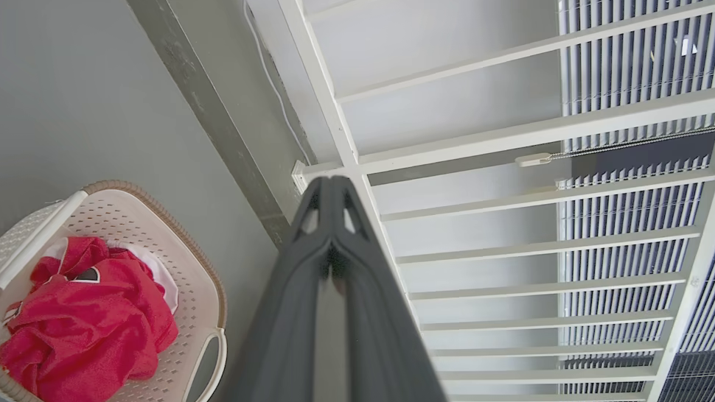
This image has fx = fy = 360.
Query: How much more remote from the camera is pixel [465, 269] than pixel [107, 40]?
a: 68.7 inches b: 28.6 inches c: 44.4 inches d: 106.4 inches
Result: b
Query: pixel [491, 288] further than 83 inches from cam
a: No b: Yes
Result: a
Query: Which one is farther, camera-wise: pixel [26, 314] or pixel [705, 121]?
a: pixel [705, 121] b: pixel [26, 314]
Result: a
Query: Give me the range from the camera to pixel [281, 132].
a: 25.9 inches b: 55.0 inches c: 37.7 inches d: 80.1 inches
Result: c
